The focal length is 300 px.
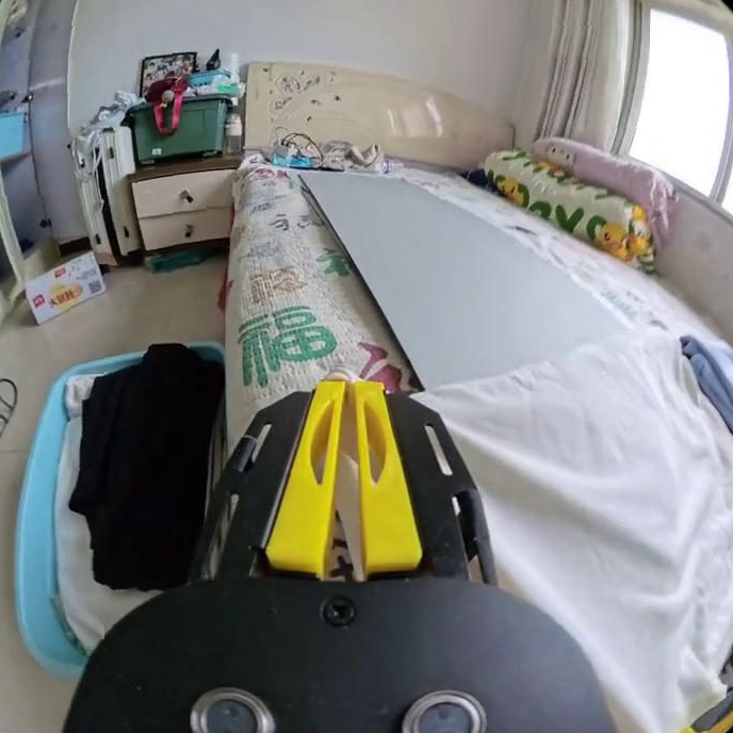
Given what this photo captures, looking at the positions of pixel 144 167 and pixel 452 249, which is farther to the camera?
pixel 144 167

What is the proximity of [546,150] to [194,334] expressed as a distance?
2.601m

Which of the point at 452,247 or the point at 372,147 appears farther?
the point at 372,147

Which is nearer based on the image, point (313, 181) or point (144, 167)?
point (313, 181)

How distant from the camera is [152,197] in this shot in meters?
1.327

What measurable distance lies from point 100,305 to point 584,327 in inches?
85.27

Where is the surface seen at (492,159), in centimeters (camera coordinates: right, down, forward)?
(98.4, -158.2, 187.0)

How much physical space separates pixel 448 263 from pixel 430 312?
213 millimetres

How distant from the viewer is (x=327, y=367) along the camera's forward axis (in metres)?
0.328

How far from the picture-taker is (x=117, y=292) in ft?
4.679

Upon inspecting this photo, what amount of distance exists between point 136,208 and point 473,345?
6.618 ft

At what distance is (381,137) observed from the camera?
6.887 ft

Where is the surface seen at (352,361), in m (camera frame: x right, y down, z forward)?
(-0.016, -0.006, 0.336)

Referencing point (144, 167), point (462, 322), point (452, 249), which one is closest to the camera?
point (462, 322)

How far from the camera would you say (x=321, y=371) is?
32.1 centimetres

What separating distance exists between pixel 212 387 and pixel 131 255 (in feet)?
5.943

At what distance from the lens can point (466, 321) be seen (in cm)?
40.2

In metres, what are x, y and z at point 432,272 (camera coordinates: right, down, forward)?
(0.117, -0.168, 0.513)

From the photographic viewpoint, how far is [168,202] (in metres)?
1.395

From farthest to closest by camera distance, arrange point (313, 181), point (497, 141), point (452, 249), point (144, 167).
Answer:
point (497, 141)
point (144, 167)
point (313, 181)
point (452, 249)

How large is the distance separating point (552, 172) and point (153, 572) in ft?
8.616

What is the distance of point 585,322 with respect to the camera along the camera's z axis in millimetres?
486

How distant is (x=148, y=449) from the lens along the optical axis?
0.429 m
